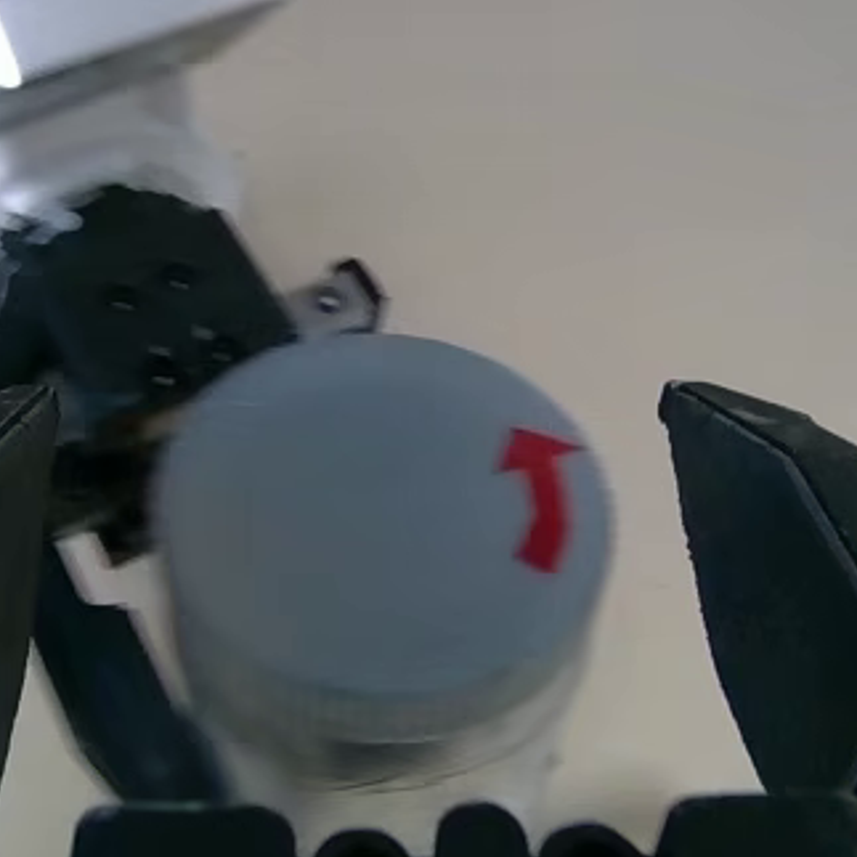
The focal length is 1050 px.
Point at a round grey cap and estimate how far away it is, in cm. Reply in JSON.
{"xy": [383, 513], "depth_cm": 11.0}
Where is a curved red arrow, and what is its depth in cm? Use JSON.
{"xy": [529, 452], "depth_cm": 11.5}
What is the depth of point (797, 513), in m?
0.093
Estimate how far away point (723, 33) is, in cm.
64.1
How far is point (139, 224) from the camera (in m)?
0.180
